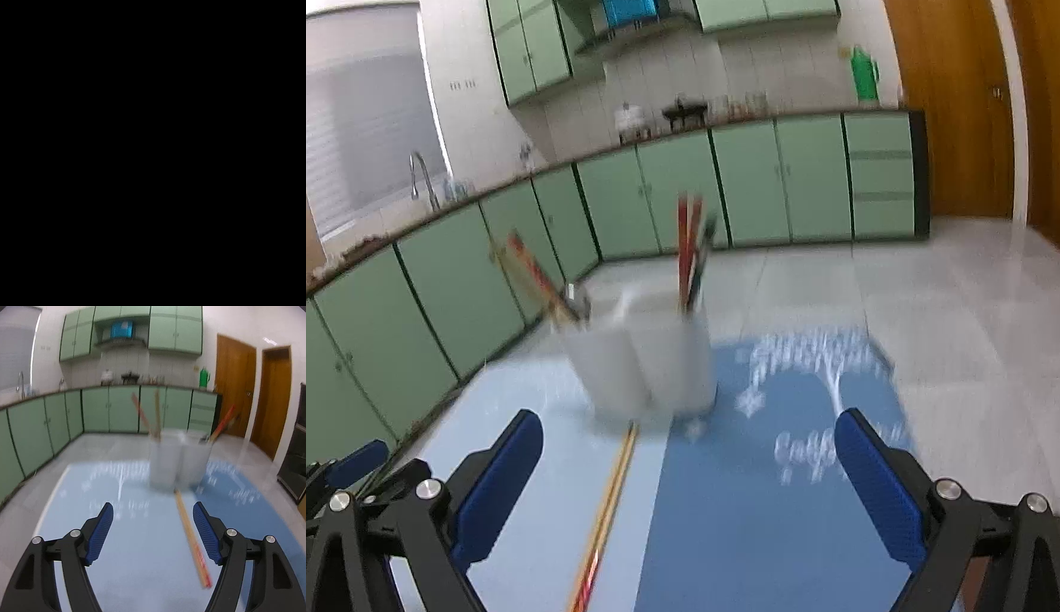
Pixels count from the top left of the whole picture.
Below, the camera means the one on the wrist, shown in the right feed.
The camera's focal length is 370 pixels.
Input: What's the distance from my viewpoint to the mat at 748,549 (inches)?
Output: 8.8 inches
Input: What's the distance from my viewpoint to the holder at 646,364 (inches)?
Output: 13.8 inches
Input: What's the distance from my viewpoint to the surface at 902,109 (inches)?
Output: 56.6 inches
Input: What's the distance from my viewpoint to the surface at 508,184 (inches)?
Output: 67.1 inches
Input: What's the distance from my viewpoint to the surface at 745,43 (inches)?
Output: 77.0 inches
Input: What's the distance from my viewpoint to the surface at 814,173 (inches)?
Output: 70.8 inches
